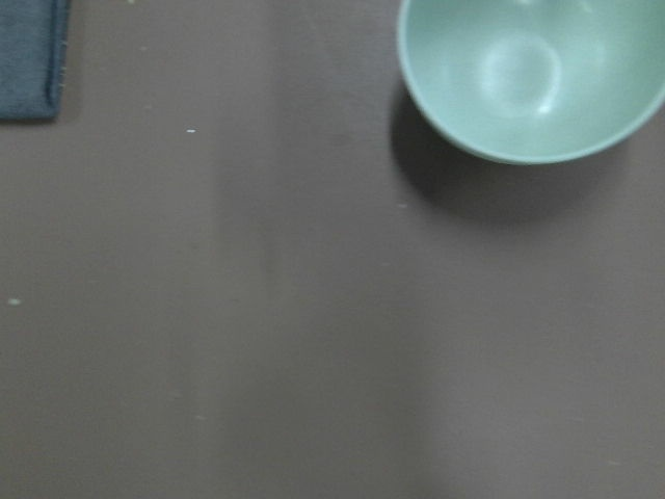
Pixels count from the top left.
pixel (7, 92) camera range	321 mm
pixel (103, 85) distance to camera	323 mm
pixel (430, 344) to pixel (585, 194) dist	123 mm
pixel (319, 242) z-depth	295 mm
